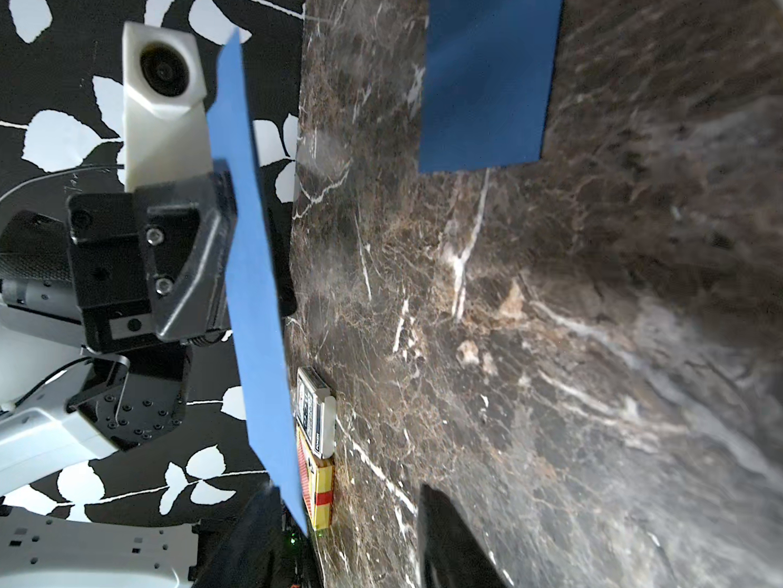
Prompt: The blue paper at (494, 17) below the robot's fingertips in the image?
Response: no

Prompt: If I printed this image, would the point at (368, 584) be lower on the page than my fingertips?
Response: yes

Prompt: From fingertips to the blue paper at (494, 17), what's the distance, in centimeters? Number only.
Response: 17.9

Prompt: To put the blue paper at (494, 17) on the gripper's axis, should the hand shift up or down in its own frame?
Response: up

